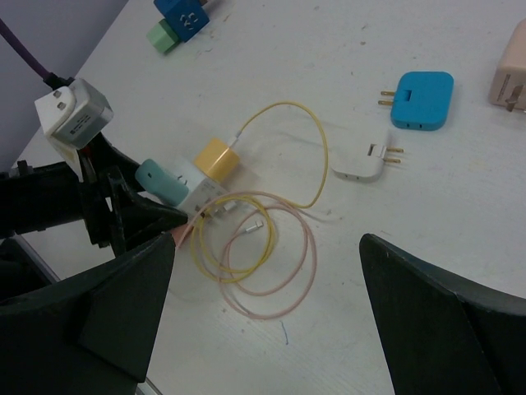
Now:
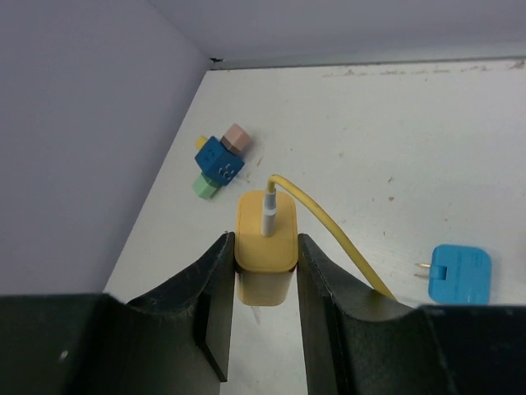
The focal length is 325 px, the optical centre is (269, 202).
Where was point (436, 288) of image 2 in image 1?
[399, 109]
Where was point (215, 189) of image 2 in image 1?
[173, 43]
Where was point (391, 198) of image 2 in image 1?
[363, 43]
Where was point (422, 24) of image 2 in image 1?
out of view
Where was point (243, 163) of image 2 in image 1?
[208, 20]
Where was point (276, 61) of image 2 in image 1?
out of view
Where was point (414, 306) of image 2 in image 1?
on the gripper
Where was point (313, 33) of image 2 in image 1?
out of view
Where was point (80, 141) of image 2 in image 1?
out of view
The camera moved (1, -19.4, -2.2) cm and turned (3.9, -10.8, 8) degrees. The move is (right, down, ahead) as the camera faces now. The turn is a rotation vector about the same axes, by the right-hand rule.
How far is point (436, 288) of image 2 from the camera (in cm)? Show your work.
Same point in image 1: (399, 109)
Lens distortion: small
With the camera's turn undone = (399, 109) rotated by (-3.9, 10.8, -8) degrees = (459, 102)
Disparity in y = 102 − 288 = -186 px
Pixels from centre = 102 − 202 = -100 px
Depth = (focal length × move down − pixels from centre × move ahead) / disparity = (325 × (-19.4) − (-100) × (-2.2)) / (-186) = (-6305 − 220) / (-186) = -6525 / (-186) = 35.1 cm
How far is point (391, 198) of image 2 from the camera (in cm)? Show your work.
Same point in image 1: (363, 43)
Lens distortion: small
With the camera's turn undone = (363, 43) rotated by (-3.9, 10.8, -8) degrees = (406, 44)
Disparity in y = 44 − 198 = -154 px
Pixels from centre = 44 − 202 = -158 px
Depth = (focal length × move down − pixels from centre × move ahead) / disparity = (325 × (-19.4) − (-158) × (-2.2)) / (-154) = (-6305 − 347.6) / (-154) = -6652.6 / (-154) = 43.2 cm
